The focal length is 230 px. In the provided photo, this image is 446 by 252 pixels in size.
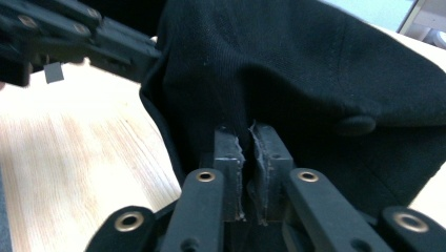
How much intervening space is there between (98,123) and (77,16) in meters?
0.146

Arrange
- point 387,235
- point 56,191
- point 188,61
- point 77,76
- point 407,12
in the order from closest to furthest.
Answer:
point 387,235 → point 188,61 → point 56,191 → point 77,76 → point 407,12

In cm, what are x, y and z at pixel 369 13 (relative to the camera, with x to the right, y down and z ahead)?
(73.8, -56.9, 113.2)

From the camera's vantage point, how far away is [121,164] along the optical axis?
0.213 meters

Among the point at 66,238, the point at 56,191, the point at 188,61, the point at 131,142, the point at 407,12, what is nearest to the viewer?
the point at 188,61

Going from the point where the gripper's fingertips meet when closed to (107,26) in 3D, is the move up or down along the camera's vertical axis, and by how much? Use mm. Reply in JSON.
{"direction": "up", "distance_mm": 65}

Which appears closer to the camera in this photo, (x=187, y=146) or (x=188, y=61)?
(x=188, y=61)

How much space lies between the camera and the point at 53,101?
0.272 m

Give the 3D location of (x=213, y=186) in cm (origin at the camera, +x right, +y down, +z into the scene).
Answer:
(-0.2, 1.7, 6.6)

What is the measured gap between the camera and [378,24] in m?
1.135

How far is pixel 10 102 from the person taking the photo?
270 millimetres

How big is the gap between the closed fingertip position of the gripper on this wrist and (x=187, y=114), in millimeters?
30

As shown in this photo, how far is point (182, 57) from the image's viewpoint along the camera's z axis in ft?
0.320

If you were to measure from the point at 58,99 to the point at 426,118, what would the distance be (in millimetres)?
337

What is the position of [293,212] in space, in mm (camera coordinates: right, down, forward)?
(22, 26, 68)

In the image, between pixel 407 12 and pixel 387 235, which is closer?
pixel 387 235

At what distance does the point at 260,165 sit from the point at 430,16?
148.1 centimetres

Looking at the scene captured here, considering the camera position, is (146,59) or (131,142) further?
(131,142)

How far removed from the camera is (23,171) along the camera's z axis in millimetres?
207

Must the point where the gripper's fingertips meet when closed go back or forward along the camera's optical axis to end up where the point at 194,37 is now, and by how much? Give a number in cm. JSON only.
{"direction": "back", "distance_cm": 1.8}

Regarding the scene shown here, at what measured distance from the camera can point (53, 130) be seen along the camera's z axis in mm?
240

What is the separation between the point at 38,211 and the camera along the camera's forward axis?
18.2 cm

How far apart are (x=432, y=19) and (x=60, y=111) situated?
150.8cm

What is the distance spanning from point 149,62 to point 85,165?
14.8 cm

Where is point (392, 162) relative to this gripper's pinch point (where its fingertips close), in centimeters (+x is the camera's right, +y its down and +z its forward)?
(7.7, 1.0, 0.2)

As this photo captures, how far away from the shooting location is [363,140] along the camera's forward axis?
0.375 feet

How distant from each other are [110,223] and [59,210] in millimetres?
171
